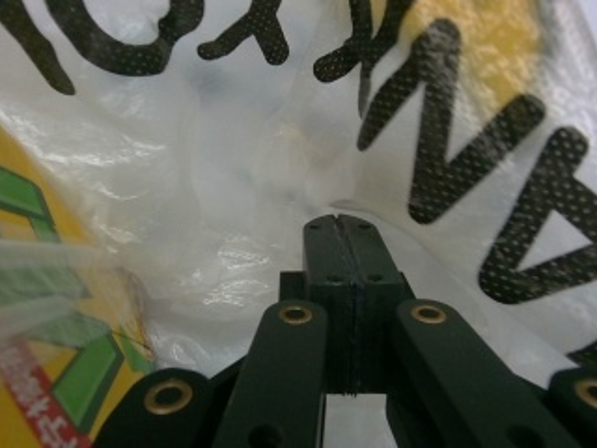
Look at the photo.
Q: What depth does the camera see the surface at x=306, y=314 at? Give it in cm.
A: 7.1 centimetres
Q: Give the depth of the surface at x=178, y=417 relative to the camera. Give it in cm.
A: 5.2 centimetres
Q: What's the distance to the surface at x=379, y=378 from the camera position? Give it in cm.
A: 8.0 centimetres
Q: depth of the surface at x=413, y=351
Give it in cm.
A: 6.3 centimetres
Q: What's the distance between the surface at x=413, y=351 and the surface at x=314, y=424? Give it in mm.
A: 22 millimetres
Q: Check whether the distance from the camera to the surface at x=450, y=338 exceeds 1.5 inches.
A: yep
